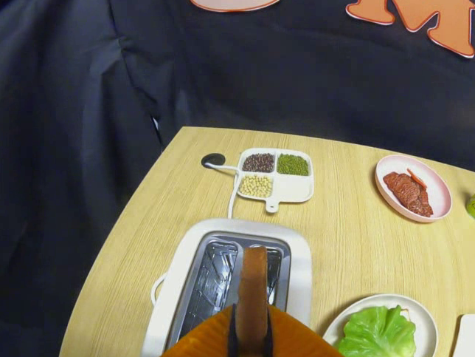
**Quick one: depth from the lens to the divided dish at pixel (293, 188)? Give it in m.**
About 0.446 metres.

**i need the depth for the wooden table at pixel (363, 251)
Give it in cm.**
The camera is 37.2 centimetres from the wooden table at pixel (363, 251).

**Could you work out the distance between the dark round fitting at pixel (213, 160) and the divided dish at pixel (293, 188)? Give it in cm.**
About 19.8 centimetres apart.

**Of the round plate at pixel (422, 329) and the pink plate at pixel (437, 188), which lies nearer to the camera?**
I'd say the round plate.

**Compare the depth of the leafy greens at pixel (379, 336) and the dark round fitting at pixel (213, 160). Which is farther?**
It's the dark round fitting.

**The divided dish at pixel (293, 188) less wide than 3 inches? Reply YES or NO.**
NO

